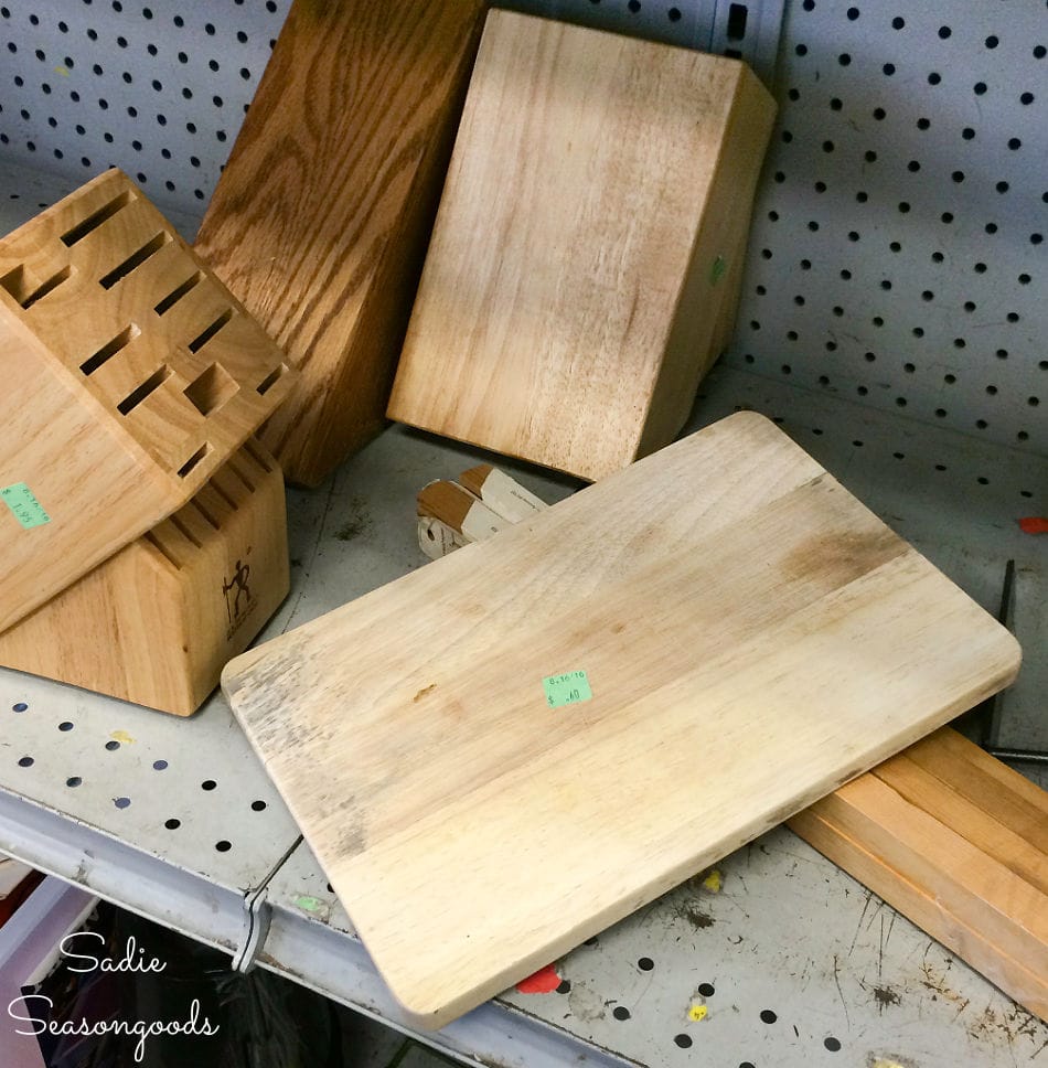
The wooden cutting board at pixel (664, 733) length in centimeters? Measured end to end, the wooden cutting board at pixel (664, 733) is approximately 30.3 cm.
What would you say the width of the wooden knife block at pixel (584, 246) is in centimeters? The width of the wooden knife block at pixel (584, 246) is 16.3 cm.
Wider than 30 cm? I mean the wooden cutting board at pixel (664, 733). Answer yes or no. no
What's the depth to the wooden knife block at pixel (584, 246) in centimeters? The wooden knife block at pixel (584, 246) lies at roughly 95.0 cm from the camera.
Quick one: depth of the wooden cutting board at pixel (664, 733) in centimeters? From where the picture was taken, the wooden cutting board at pixel (664, 733) is about 79.9 cm away.
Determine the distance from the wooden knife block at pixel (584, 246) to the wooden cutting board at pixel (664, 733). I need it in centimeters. Straight-line distance, the wooden knife block at pixel (584, 246) to the wooden cutting board at pixel (664, 733): 28.3 cm.
